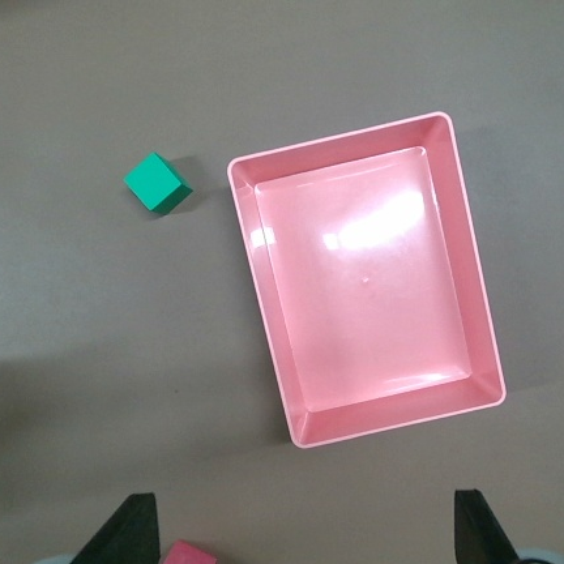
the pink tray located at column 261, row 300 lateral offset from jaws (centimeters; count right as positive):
-7.0
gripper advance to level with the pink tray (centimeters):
39.0
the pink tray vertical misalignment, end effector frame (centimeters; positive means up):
3.1
